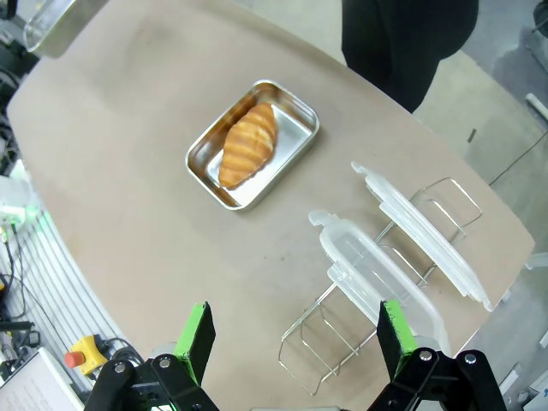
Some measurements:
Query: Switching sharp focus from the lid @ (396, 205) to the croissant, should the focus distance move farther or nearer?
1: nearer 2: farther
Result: 2: farther
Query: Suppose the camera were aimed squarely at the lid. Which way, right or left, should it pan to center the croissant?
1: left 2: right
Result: 1: left
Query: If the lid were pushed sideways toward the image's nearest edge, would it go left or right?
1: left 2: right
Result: 2: right
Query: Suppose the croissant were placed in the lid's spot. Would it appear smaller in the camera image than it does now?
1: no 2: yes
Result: 1: no
